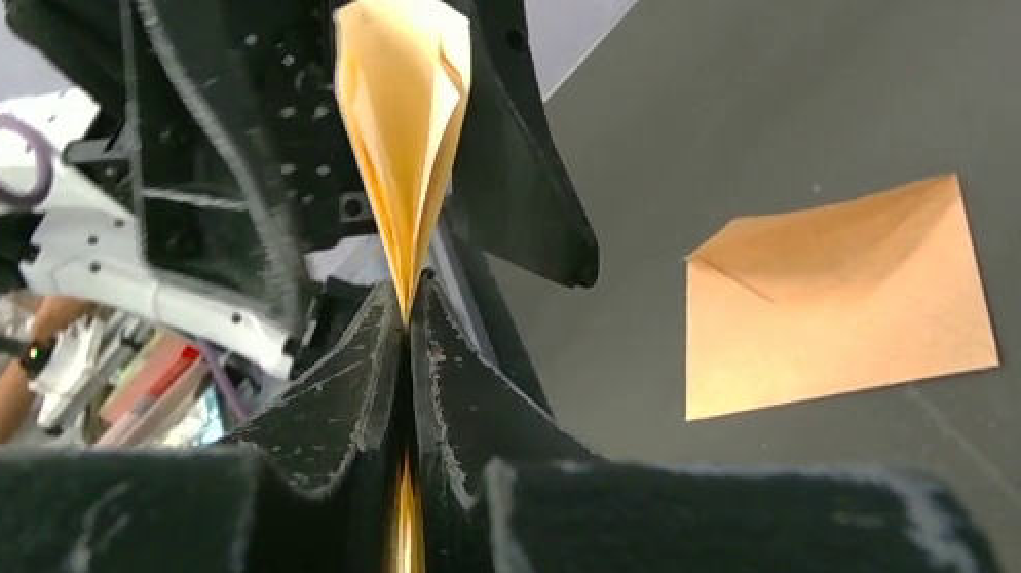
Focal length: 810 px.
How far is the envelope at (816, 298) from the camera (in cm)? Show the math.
Actual size ≈ 16.1 cm
Edges: (686, 321), (975, 270)
Apparent size = √((975 - 686)² + (321 - 270)²) = 293 px
Depth = focal length × actual size / apparent size = 810 × 16.1 / 293 = 44.5 cm
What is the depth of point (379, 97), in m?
0.138
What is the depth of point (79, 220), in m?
0.524
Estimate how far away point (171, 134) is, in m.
0.217
